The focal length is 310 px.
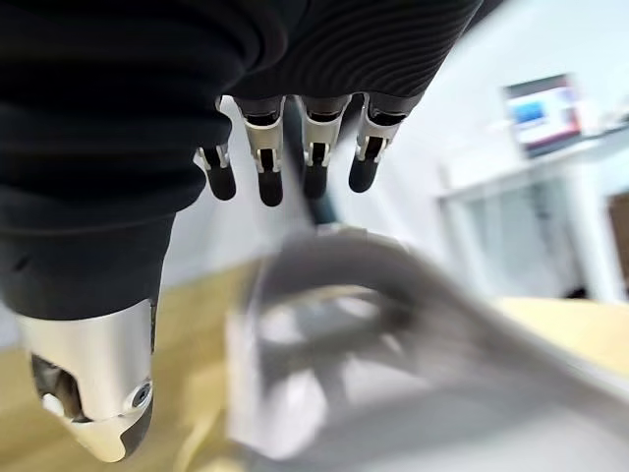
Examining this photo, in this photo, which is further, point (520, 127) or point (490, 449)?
point (520, 127)

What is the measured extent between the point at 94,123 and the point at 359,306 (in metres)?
0.18

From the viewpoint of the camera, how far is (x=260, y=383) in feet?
0.57

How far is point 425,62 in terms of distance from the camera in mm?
75

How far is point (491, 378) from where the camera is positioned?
18.5cm

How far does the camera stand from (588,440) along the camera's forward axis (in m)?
0.16

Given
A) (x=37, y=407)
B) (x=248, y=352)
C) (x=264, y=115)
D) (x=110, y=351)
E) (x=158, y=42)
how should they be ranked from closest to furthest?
(x=158, y=42) < (x=110, y=351) < (x=264, y=115) < (x=248, y=352) < (x=37, y=407)

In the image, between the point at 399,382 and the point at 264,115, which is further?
the point at 399,382

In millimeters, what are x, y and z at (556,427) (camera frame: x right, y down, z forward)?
(140, 96, 168)

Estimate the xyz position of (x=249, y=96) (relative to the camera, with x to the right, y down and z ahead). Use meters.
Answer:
(-0.013, -0.040, 0.080)

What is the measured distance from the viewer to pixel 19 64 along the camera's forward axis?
0.127 feet

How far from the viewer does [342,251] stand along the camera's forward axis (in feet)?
0.63

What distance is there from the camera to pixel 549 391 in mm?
178

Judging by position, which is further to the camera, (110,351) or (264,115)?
(264,115)

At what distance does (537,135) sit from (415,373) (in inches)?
55.67

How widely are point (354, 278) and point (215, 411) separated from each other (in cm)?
13.4

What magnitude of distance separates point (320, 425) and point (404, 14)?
16.6 cm

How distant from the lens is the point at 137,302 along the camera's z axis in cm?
6.8

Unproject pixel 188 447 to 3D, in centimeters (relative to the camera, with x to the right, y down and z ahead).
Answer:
(-7.2, 12.6, 20.0)

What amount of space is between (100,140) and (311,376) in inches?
6.18

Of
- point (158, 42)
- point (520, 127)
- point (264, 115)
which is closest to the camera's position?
point (158, 42)

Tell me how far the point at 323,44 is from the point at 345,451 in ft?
0.54

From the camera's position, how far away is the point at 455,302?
0.21 meters
